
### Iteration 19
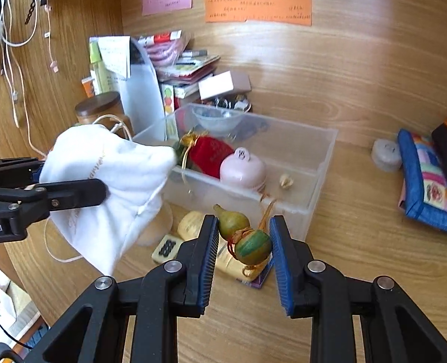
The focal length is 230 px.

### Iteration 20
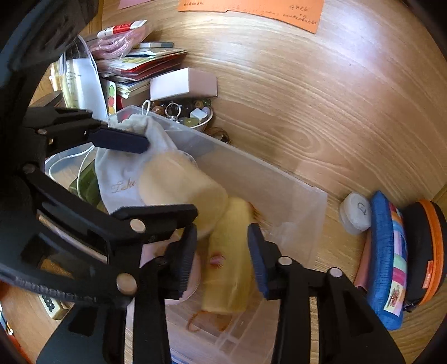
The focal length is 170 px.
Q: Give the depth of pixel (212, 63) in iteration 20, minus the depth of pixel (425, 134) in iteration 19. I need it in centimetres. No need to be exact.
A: -8
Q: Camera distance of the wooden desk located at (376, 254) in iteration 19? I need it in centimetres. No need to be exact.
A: 22
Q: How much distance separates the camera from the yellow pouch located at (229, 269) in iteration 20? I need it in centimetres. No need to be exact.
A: 12
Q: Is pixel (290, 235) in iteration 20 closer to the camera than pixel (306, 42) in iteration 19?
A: yes
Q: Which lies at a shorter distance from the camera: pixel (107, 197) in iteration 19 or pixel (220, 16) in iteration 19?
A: pixel (107, 197) in iteration 19
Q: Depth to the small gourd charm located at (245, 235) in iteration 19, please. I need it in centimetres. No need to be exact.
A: 11
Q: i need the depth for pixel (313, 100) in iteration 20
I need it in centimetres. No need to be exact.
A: 18
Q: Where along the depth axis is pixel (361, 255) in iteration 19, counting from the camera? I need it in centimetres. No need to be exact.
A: 22
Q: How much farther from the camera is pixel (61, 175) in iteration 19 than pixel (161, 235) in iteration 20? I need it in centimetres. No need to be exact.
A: 5
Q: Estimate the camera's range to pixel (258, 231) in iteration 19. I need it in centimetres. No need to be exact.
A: 11
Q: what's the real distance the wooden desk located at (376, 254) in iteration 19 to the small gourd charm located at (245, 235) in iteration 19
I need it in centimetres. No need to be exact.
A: 21
